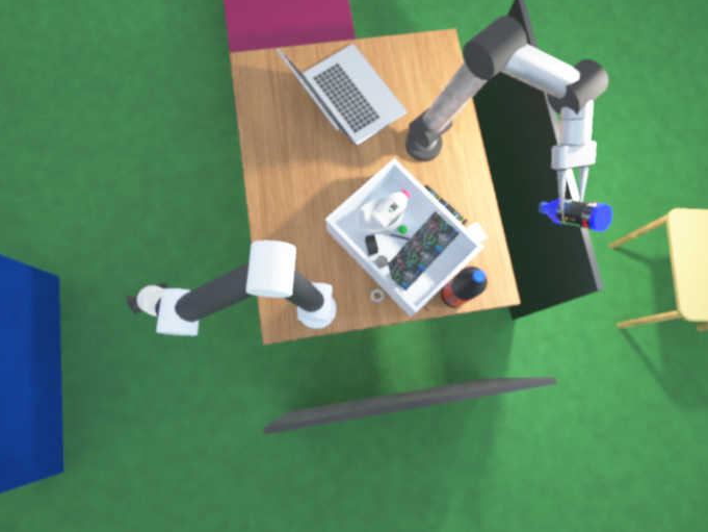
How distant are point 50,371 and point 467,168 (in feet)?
6.060

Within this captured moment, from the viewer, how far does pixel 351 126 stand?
5.740ft

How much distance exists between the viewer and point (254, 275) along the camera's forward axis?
1008 millimetres

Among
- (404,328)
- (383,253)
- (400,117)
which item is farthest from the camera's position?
(404,328)

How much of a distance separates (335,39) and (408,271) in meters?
1.394

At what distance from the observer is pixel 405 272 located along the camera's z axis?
4.651 ft

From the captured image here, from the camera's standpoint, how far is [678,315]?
1873mm

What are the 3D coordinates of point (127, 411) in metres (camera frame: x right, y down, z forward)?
(-0.957, 0.614, 2.142)

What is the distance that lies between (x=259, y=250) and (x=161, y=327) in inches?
13.55

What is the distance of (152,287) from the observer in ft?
4.386

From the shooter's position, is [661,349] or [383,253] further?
[661,349]

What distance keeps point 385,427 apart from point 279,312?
85.7 centimetres

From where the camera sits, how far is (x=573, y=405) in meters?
2.202

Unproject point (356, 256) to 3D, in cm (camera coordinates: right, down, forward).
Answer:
(0.7, -3.0, 161.0)

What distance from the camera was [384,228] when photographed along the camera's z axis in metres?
1.634

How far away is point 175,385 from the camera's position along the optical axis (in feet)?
7.124

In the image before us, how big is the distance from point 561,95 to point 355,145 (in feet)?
2.400

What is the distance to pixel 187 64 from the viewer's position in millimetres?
2517

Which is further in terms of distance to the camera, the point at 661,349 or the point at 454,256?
the point at 661,349

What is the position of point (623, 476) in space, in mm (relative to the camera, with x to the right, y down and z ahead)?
(1158, 903, 2142)

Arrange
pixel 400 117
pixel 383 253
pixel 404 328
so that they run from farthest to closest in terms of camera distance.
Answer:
pixel 404 328, pixel 400 117, pixel 383 253

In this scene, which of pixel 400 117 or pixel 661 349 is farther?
pixel 661 349

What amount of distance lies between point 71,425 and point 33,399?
9.46 inches
